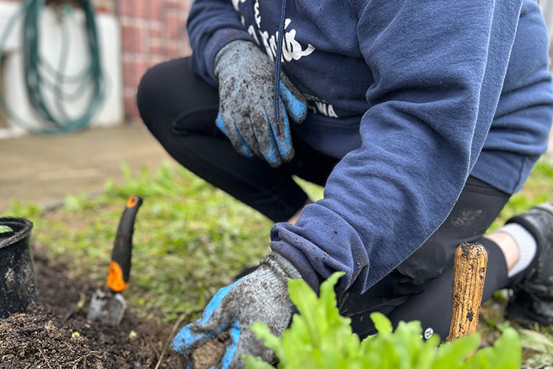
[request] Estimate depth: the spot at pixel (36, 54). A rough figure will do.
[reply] The spot at pixel (36, 54) sits about 255 centimetres away.
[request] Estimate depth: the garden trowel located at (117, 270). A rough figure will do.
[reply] The garden trowel located at (117, 270) sits about 114 centimetres away.
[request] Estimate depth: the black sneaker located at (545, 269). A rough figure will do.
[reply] The black sneaker located at (545, 269) sits about 117 centimetres away.
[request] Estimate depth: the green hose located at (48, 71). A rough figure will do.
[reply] The green hose located at (48, 71) sits about 269 centimetres away.
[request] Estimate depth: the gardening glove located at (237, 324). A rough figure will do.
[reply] The gardening glove located at (237, 324) sits about 78 centimetres away.
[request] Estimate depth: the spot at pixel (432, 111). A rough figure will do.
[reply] The spot at pixel (432, 111) sits about 79 centimetres away.
